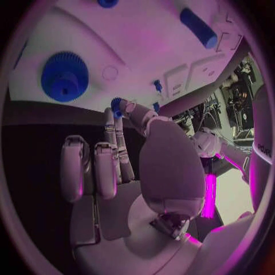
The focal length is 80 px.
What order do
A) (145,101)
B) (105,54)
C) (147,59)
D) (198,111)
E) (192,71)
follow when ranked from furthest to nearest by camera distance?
(198,111), (145,101), (192,71), (147,59), (105,54)

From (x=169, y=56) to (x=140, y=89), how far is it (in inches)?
3.23

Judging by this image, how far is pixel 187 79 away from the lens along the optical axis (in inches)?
6.01

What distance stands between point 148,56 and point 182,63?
0.08 metres

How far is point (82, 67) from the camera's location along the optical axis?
6.1cm

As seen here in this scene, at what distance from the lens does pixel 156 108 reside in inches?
9.66

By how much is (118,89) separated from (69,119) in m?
0.15

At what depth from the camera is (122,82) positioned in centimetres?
12.2

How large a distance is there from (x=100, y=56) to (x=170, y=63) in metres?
0.11

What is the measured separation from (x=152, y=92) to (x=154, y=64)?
0.08 m

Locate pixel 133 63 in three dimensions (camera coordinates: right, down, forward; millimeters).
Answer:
(-3, -85, 91)

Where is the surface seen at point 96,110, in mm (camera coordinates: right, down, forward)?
(-92, -51, 163)

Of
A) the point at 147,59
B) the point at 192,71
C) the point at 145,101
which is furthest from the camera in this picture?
the point at 145,101

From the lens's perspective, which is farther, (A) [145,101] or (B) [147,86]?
(A) [145,101]

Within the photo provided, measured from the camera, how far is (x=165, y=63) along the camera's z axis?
10.3cm

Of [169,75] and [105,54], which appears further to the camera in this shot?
[169,75]

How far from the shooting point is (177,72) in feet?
0.40

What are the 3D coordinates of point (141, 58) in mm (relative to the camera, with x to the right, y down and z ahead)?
(8, -87, 84)

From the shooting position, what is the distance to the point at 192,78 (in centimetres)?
14.8

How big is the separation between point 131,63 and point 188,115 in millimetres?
1453

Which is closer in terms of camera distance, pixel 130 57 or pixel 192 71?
pixel 130 57

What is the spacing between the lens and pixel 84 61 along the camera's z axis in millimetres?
61

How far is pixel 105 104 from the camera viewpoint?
0.523 ft
